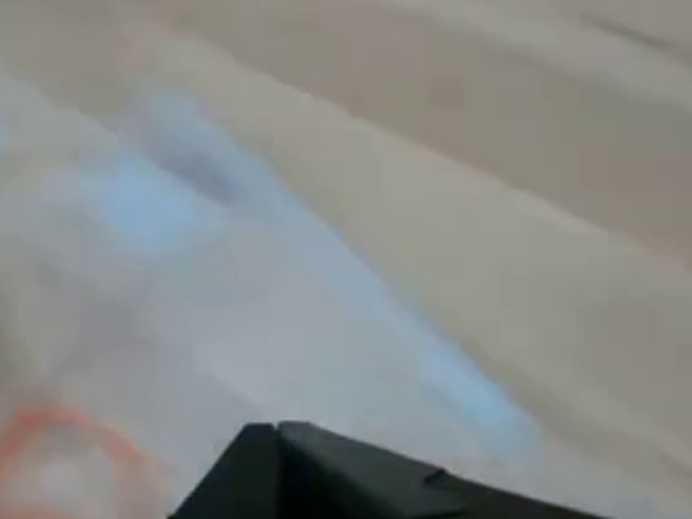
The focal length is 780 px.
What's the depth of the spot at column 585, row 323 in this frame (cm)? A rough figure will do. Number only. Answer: 19
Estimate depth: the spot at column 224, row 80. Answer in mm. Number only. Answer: 233
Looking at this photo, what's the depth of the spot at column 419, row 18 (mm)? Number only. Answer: 234
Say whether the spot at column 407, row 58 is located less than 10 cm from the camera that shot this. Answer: No
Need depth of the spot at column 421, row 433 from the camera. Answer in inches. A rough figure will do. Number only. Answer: 7
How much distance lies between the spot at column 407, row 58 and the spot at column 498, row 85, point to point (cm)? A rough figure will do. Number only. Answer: 3
